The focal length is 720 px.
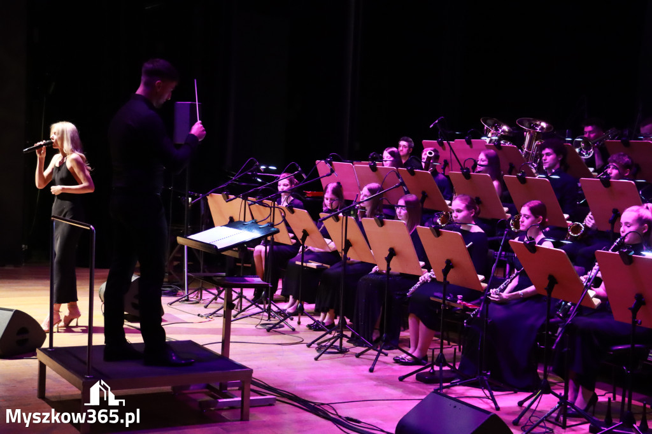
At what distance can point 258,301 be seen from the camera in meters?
7.11

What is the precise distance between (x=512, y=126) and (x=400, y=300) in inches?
158

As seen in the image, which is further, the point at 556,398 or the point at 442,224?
the point at 442,224

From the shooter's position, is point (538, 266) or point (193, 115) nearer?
point (538, 266)

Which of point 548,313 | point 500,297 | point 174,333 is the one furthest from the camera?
point 174,333

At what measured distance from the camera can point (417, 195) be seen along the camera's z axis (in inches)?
253

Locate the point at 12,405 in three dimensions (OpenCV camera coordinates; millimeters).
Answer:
(-1648, 992, 3805)

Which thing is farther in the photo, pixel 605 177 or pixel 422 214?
pixel 422 214

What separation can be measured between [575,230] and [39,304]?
183 inches

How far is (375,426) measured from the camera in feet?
12.4

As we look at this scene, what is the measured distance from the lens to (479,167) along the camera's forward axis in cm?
655

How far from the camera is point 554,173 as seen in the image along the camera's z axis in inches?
254

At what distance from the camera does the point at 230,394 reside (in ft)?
13.5

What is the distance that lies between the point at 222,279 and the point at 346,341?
2124 mm

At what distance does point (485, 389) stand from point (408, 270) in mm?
950

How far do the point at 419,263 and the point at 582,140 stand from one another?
3.33 metres

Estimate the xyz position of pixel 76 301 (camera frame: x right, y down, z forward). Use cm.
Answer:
(-188, 64, 545)

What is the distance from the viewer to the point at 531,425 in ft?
13.1

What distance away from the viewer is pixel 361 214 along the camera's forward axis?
660 centimetres

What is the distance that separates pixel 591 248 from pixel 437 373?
1556 millimetres

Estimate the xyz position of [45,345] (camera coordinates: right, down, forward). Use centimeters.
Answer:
(-202, 93, 521)

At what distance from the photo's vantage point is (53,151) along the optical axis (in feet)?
30.5

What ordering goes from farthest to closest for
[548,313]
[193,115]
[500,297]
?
[193,115] → [500,297] → [548,313]
